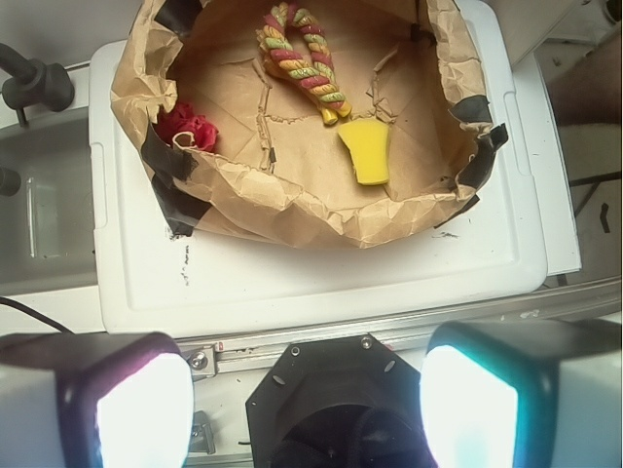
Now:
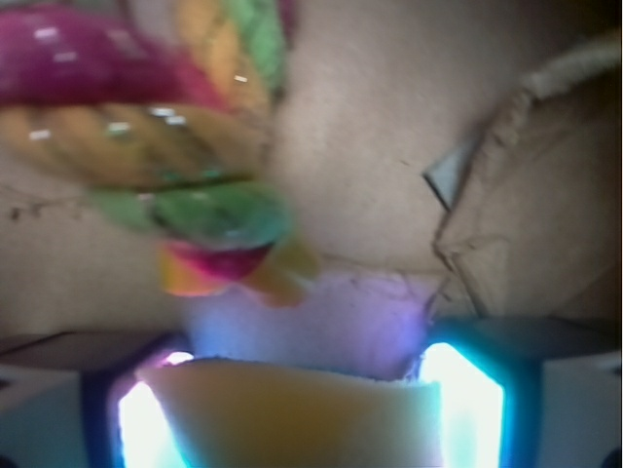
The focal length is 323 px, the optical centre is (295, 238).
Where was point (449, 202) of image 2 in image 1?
[372, 99]
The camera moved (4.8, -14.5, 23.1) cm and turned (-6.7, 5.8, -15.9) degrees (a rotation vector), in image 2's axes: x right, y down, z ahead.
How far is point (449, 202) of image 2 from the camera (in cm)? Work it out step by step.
Same point in image 1: (372, 99)
Lens distortion: small
With the camera's turn undone = (372, 99) rotated by (6.7, -5.8, 15.9) degrees = (383, 80)
Shift in y = 80 - 202 = -122 px
Pixels from centre = 80 - 238 = -158 px
Depth = (focal length * move down - pixels from centre * move ahead) / shift = (323 * (-14.5) - (-158) * 23.1) / (-122) = (-4683.5 - (-3649.8)) / (-122) = -1033.7 / (-122) = 8.5 cm
